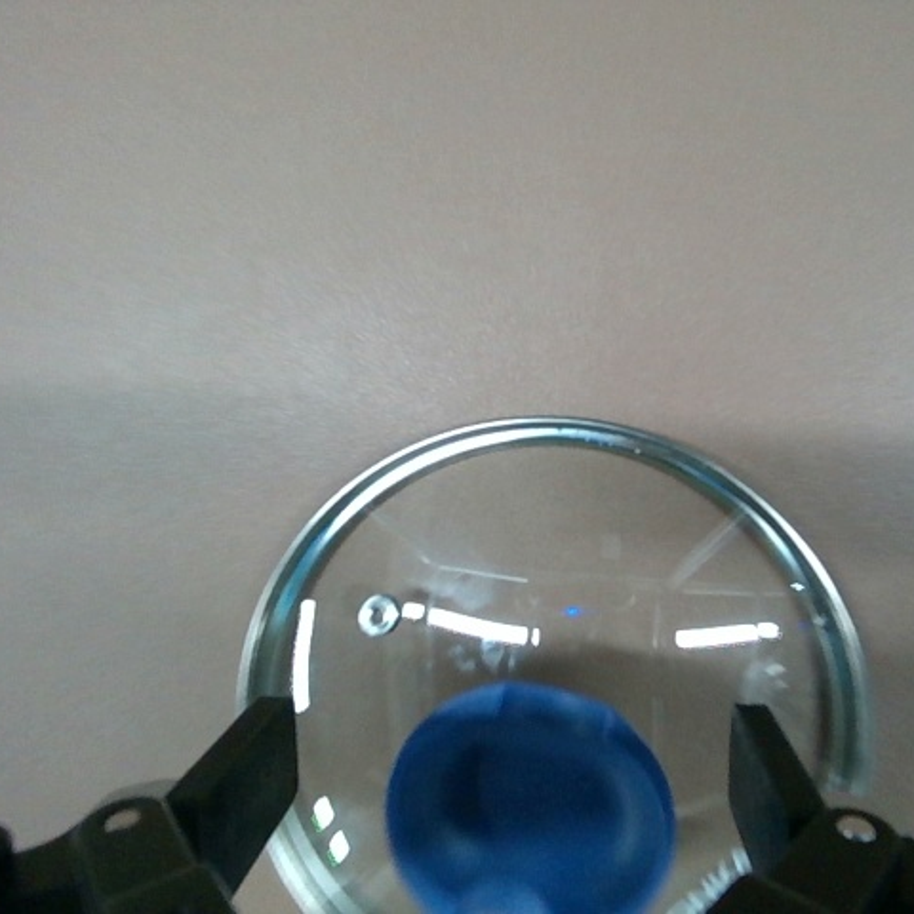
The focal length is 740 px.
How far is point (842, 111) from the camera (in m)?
0.197
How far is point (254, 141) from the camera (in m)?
0.206
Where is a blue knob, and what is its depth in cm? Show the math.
Pixel: (530, 800)
Edges: (387, 797), (671, 797)
Apparent size = 671 - 387 = 284 px
Physical size ~ 6.4 cm
Distance from the camera = focal length * physical size / apparent size = 740 * 6.4 / 284 = 16.7 cm
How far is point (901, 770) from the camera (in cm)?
20.0
